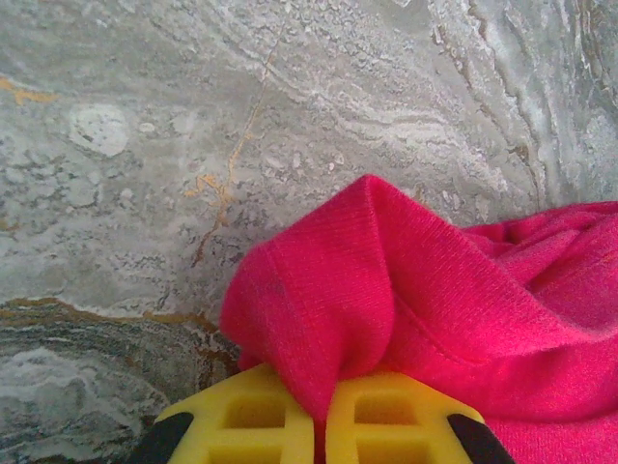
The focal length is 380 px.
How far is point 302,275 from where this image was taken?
0.221 feet

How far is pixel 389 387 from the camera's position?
2.84 inches

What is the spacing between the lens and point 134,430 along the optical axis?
8.1 cm

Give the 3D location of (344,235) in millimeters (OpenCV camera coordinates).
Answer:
(6, 1, 69)

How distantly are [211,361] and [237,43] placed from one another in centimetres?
7.4

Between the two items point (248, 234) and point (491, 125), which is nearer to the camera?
point (248, 234)

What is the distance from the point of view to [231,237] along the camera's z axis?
3.54 inches

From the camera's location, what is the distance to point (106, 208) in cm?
7.6

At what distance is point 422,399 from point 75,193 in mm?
75

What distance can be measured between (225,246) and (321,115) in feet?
0.141

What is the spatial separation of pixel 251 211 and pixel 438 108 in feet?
0.244

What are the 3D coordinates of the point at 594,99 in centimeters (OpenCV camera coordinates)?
(13.7, -6.5, 18.3)

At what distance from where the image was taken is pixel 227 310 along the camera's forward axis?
74 millimetres

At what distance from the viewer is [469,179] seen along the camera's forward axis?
5.36 inches

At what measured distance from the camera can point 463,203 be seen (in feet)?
0.444

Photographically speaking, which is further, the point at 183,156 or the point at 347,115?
the point at 347,115

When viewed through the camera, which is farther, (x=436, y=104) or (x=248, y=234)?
(x=436, y=104)

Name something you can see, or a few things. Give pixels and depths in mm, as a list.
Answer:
- shirt (444,319): 72 mm
